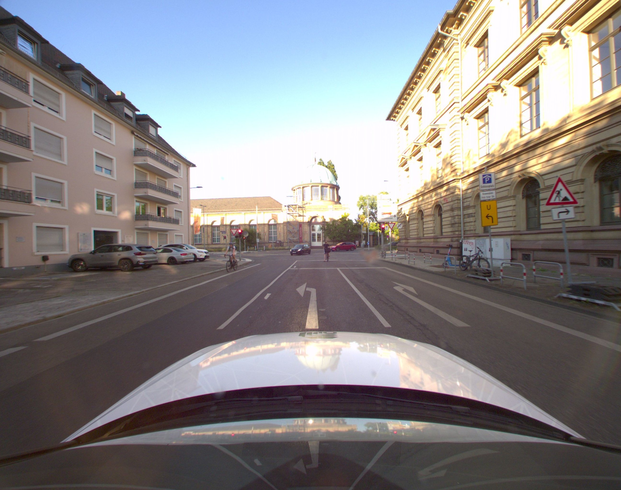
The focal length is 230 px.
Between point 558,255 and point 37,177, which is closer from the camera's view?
point 558,255

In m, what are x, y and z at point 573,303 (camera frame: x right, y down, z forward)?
(5.82, 1.34, 5.22)

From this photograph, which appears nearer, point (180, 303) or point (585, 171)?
point (180, 303)

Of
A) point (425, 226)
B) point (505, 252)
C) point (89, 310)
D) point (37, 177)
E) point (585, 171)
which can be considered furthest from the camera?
point (425, 226)

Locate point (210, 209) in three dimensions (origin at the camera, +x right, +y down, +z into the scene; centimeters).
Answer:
(-2703, -878, 6051)

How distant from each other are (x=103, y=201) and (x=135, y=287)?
15575 mm

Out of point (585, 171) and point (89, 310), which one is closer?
point (89, 310)

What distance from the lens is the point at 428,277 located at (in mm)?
9836

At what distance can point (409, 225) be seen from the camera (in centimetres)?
2538

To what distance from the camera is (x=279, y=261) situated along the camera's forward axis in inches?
846

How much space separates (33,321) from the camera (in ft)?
16.8

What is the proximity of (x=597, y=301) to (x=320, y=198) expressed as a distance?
182 feet

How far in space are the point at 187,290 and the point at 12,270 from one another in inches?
430

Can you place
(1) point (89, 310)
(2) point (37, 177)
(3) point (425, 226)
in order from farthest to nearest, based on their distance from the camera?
(3) point (425, 226), (2) point (37, 177), (1) point (89, 310)

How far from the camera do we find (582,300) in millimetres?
5284

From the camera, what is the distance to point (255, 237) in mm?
54173

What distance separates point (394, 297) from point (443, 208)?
14294 millimetres

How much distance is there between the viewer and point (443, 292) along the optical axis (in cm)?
694

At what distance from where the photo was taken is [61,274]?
12.4 metres

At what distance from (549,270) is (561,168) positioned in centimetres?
418

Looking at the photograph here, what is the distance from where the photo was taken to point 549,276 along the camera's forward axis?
27.7ft

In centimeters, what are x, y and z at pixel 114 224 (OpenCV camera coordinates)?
(-1506, -145, 1743)

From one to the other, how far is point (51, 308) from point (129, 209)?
15.9m
